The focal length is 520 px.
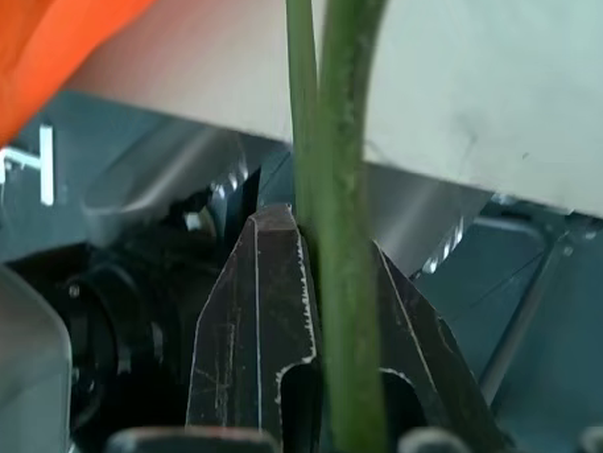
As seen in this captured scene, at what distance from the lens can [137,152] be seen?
52.5cm

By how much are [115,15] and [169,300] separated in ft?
0.722

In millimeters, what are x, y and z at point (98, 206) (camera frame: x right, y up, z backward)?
(-192, 19, -486)

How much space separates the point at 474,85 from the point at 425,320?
112 millimetres

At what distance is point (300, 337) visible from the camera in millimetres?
63

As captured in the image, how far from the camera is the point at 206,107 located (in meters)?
0.226

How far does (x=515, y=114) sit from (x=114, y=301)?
0.288 metres

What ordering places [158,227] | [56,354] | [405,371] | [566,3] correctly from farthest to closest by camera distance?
[158,227], [56,354], [566,3], [405,371]

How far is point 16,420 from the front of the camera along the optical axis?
0.259 m

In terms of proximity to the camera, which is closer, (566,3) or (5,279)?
(566,3)

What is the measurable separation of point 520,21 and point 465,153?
40 mm

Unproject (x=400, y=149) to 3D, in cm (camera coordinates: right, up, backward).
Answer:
(3.3, 2.6, -17.7)

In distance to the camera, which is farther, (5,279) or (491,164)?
(5,279)

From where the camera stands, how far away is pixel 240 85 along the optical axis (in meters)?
0.211

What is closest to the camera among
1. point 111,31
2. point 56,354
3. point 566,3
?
point 566,3

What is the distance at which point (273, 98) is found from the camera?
0.203 metres

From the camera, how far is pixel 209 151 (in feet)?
1.680

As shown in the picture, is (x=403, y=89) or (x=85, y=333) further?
(x=85, y=333)

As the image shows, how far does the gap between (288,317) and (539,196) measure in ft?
0.380

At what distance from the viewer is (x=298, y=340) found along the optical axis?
2.46 inches

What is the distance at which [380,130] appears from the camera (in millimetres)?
180

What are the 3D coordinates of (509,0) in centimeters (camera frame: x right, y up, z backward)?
(5.9, 6.4, -14.8)

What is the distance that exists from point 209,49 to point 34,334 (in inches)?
7.05
